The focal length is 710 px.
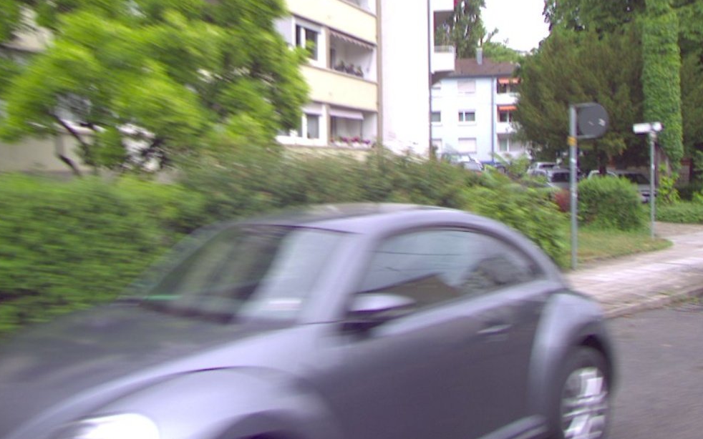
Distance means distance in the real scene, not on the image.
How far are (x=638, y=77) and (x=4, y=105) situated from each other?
25459 mm

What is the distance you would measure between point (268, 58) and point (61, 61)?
3.50m

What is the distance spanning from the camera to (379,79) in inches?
1197

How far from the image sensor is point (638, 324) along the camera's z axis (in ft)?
28.9

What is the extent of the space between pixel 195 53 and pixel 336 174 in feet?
7.96

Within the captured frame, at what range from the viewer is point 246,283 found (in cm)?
433

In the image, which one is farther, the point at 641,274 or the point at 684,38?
the point at 684,38

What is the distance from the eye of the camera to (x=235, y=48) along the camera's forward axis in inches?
488

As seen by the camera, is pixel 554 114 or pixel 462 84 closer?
pixel 554 114

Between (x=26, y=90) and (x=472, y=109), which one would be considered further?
(x=472, y=109)

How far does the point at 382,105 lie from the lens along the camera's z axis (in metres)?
32.8

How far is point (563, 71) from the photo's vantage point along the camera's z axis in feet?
97.2

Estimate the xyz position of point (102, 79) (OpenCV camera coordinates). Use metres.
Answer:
(-3.16, -1.72, 8.68)

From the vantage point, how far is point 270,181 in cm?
826

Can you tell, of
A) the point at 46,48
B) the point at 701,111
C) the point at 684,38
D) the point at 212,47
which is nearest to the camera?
the point at 46,48

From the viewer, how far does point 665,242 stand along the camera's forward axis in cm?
1775

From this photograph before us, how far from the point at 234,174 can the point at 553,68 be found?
25.0 m

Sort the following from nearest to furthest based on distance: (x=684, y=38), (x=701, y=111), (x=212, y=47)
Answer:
(x=212, y=47) → (x=701, y=111) → (x=684, y=38)

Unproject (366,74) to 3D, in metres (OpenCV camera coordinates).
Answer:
(0.56, -5.99, 30.53)

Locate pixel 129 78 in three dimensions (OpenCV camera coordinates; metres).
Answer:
(-2.83, -1.73, 8.72)

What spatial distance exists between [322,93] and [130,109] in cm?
1764

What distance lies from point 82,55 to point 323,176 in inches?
124

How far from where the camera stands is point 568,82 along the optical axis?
3027 centimetres
